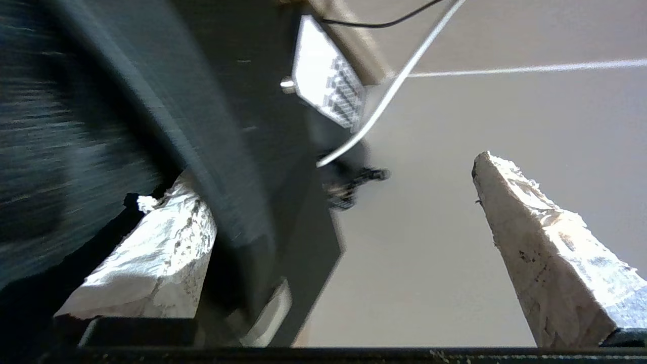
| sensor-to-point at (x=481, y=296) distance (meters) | 0.396 |
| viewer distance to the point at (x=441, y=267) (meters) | 0.420 |
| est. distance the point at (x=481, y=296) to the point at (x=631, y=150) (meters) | 0.228 |
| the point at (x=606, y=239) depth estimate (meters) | 0.345 |
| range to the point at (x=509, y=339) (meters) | 0.376 |
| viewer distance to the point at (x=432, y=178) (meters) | 0.440 |
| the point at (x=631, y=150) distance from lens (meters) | 0.349 |
